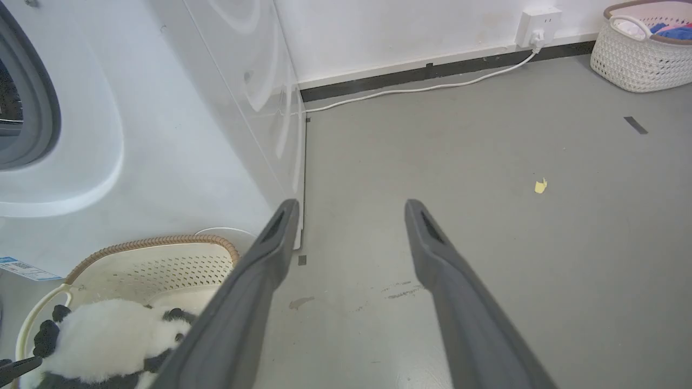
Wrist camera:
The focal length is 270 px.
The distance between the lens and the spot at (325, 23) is 66 cm.
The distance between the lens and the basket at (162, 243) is 43 cm.
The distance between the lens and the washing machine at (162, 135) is 29 cm.
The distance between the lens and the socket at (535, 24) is 68 cm.
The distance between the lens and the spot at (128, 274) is 46 cm.
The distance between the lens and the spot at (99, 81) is 26 cm.
